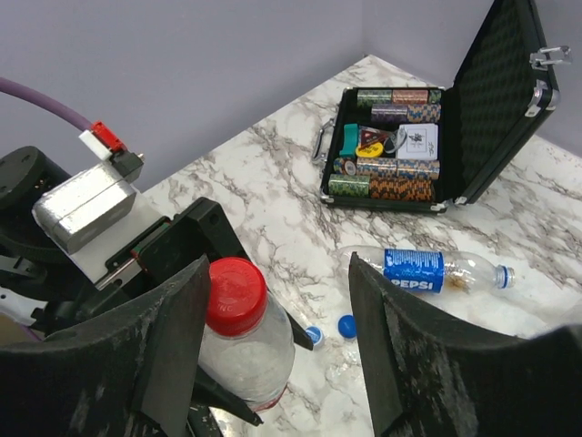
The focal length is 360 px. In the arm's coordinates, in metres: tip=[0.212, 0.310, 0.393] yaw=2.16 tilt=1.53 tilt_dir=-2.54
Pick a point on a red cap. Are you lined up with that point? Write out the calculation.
Red cap: pixel (237, 305)
Going straight down, the gripper lands at: (336, 419)
Offset right in the image ≈ -0.019 m
Offset up in the image ≈ -0.012 m, after correcting for the viewing angle (in raw pixels, the point is above the landing spot)
Image right, in the arm's axes = (cos(yaw), sin(yaw)) = (cos(2.16), sin(2.16)) = (-0.556, 0.831)
Image up, in the arm's axes = (-sin(yaw), cos(yaw)) = (-0.831, -0.556)
Move = offset right * image right + offset up * image up = -0.019 * (-0.556, 0.831) + (-0.012) * (-0.831, -0.556) = (0.021, -0.009) m
Goal = tip + move = (0.212, 0.310) + (0.021, -0.009) = (0.233, 0.301) m
Length of the move = sqrt(0.021^2 + (-0.009)^2) = 0.023 m
Lined up (within 0.02 m)? 0.023 >= 0.02, so no
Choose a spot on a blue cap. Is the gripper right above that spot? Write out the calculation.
Blue cap: pixel (346, 325)
Going straight down, the gripper lands at: (336, 419)
Offset right in the image ≈ 0.024 m
Offset up in the image ≈ 0.111 m
Image right, in the arm's axes = (cos(yaw), sin(yaw)) = (cos(2.16), sin(2.16)) = (-0.556, 0.831)
Image up, in the arm's axes = (-sin(yaw), cos(yaw)) = (-0.831, -0.556)
Move = offset right * image right + offset up * image up = 0.024 * (-0.556, 0.831) + 0.111 * (-0.831, -0.556) = (-0.106, -0.042) m
Goal = tip + move = (0.212, 0.310) + (-0.106, -0.042) = (0.106, 0.268) m
Length of the move = sqrt((-0.106)^2 + (-0.042)^2) = 0.114 m
Lined up (within 0.02 m)? 0.114 >= 0.02, so no
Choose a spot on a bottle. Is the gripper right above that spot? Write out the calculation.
Bottle: pixel (415, 270)
Going straight down, the gripper lands at: (336, 419)
Offset right in the image ≈ 0.121 m
Offset up in the image ≈ 0.161 m
Image right, in the arm's axes = (cos(yaw), sin(yaw)) = (cos(2.16), sin(2.16)) = (-0.556, 0.831)
Image up, in the arm's axes = (-sin(yaw), cos(yaw)) = (-0.831, -0.556)
Move = offset right * image right + offset up * image up = 0.121 * (-0.556, 0.831) + 0.161 * (-0.831, -0.556) = (-0.201, 0.011) m
Goal = tip + move = (0.212, 0.310) + (-0.201, 0.011) = (0.011, 0.321) m
Length of the move = sqrt((-0.201)^2 + 0.011^2) = 0.201 m
Lined up (within 0.02 m)? 0.201 >= 0.02, so no
